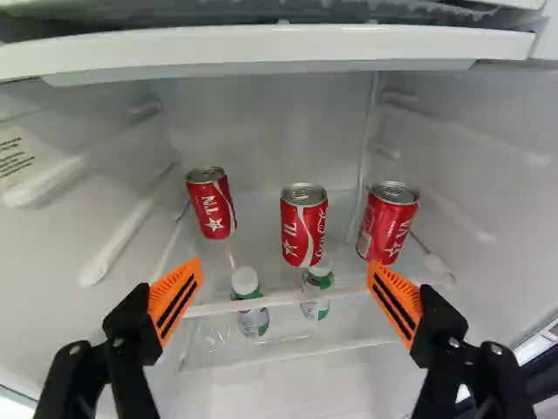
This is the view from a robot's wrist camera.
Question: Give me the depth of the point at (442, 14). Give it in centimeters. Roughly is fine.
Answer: 12 centimeters

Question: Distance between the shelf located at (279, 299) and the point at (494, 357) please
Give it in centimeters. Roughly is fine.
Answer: 19 centimeters

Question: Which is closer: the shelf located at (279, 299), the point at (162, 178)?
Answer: the shelf located at (279, 299)

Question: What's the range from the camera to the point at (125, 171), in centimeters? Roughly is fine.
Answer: 24 centimeters

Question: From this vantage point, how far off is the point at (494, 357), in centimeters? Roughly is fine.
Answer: 9 centimeters

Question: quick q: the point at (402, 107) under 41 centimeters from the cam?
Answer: yes

